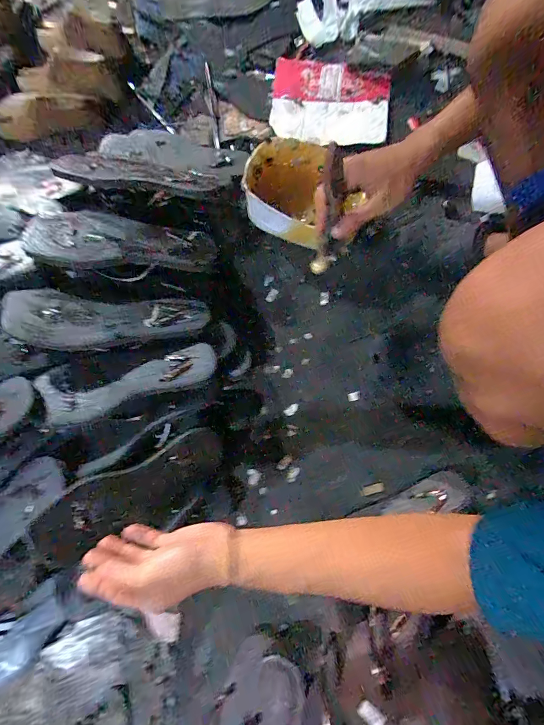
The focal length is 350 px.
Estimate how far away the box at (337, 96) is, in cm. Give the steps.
Endpoints: (271, 102), (388, 101)
Actual size ≈ 23.2 cm
Size in pixels = √((388 - 271)² + (102 - 101)²) = 117 px
Depth = focal length × actual size / size in pixels = 350 × 23.2 / 117 = 69.4 cm
